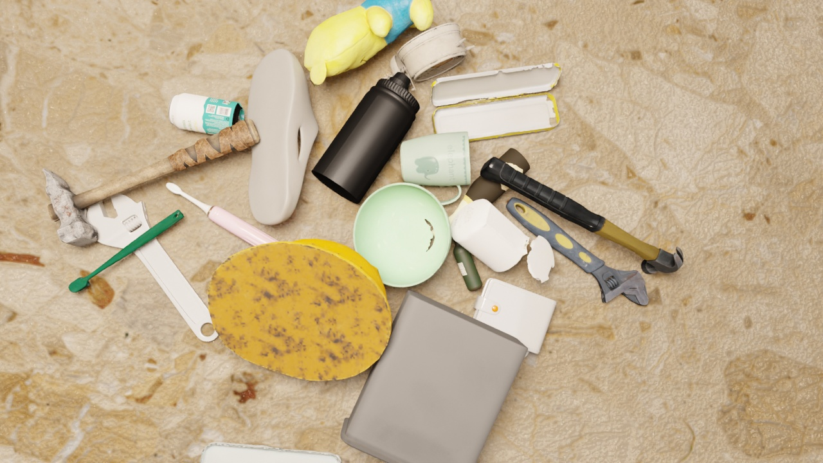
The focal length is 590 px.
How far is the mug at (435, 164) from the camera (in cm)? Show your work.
Edge pixels: (444, 133), (444, 205)
True span across the view ≈ 11.1 cm
Span in pixels = 205 − 133 = 72 px
Distance from the camera = focal length × true span / span in pixels = 590 × 11.1 / 72 = 91.0 cm
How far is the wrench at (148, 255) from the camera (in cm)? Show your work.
Edge pixels: (116, 195), (208, 342)
True span across the view ≈ 25.8 cm
Span in pixels = √((208 − 116)² + (342 − 195)²) = 173 px
Distance from the camera = focal length × true span / span in pixels = 590 × 25.8 / 173 = 88.0 cm
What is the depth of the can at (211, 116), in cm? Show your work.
Edge pixels: (169, 106), (244, 118)
True span across the view ≈ 11.6 cm
Span in pixels = √((244 − 169)² + (118 − 106)²) = 76 px
Distance from the camera = focal length × true span / span in pixels = 590 × 11.6 / 76 = 90.1 cm
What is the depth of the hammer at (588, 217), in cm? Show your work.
Edge pixels: (480, 169), (679, 269)
True span across the view ≈ 33.2 cm
Span in pixels = √((679 − 480)² + (269 − 169)²) = 223 px
Distance from the camera = focal length × true span / span in pixels = 590 × 33.2 / 223 = 87.8 cm
